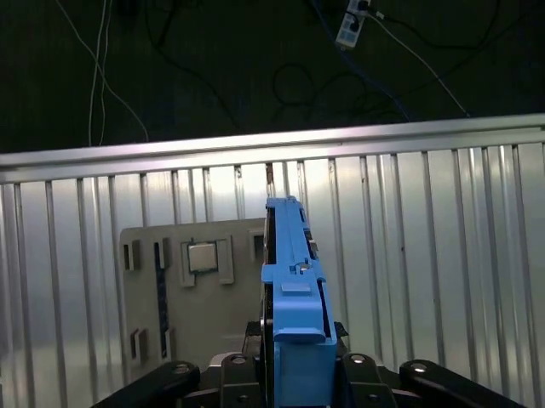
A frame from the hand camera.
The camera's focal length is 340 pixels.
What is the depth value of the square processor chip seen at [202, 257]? Around 40.8 centimetres
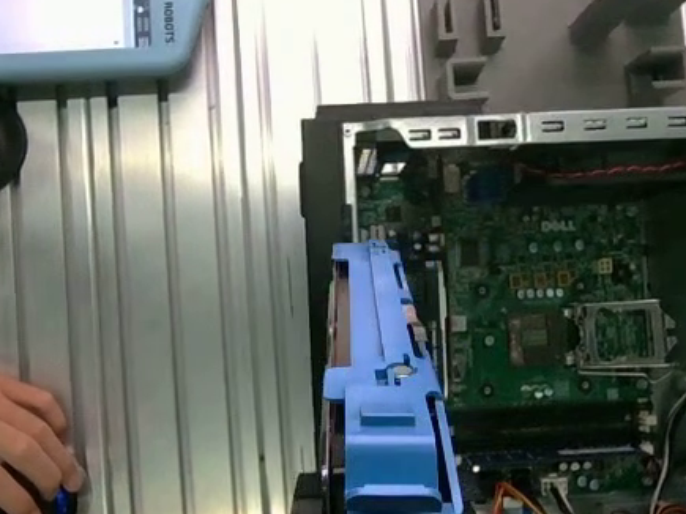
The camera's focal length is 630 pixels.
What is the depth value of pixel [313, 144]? Around 31.6 centimetres
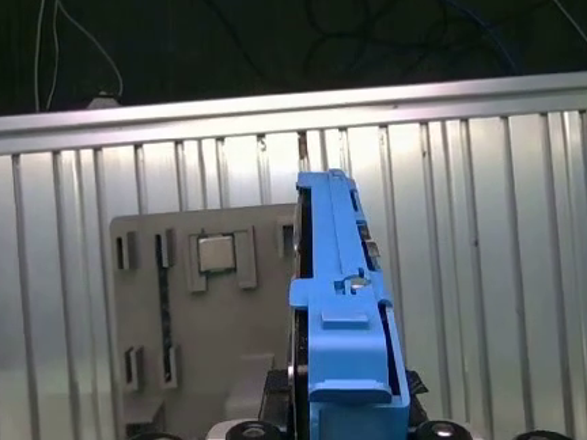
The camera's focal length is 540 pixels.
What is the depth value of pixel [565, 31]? Around 134.5 centimetres
